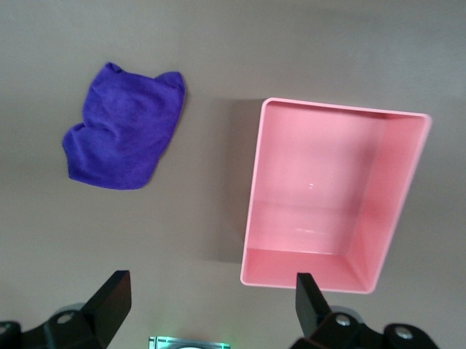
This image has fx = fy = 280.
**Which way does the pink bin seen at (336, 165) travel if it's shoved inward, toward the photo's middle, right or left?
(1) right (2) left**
(2) left

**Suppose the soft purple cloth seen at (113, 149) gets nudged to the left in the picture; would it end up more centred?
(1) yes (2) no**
(2) no

